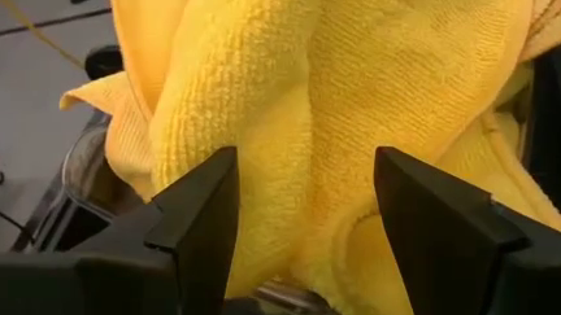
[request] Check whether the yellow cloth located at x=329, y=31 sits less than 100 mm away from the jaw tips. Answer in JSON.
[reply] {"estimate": true}
